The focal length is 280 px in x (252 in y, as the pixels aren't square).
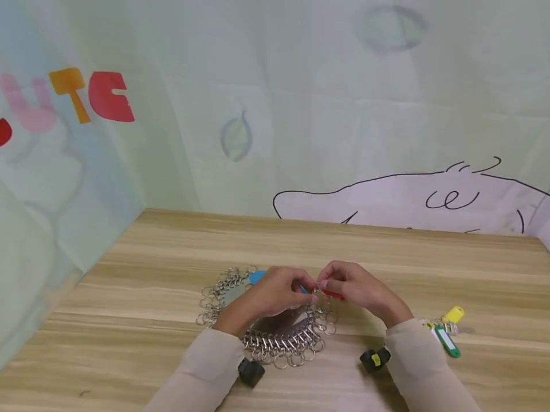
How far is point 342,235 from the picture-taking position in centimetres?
64.4

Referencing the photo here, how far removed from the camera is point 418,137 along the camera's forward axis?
0.515 m

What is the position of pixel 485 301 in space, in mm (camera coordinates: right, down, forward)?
(411, 207, 502)

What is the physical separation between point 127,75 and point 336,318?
60.0 centimetres

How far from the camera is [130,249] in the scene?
62.1 centimetres

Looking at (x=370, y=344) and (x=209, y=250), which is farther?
(x=209, y=250)

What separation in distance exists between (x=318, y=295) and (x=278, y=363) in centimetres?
13.0

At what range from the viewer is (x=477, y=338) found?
44.7 cm

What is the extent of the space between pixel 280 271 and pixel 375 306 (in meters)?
0.153

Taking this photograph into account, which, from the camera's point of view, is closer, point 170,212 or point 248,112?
point 248,112

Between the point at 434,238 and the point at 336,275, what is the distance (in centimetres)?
31.6

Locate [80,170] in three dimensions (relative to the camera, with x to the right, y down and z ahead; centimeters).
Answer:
(-33.8, -7.0, 53.7)

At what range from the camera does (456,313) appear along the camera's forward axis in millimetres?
481

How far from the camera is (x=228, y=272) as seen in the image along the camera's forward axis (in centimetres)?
56.9

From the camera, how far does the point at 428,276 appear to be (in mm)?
548

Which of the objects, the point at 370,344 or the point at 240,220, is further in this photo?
the point at 240,220

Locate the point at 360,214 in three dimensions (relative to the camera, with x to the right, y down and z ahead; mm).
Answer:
(211, 23, 669)

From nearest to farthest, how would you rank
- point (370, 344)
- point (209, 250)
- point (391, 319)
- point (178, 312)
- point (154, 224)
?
point (391, 319)
point (370, 344)
point (178, 312)
point (209, 250)
point (154, 224)

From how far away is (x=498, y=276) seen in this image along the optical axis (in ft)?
1.782

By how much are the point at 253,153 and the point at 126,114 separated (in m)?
0.247

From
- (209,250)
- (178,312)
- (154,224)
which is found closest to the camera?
(178,312)

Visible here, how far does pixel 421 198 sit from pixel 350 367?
1.358ft

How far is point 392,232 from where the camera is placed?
2.150 feet
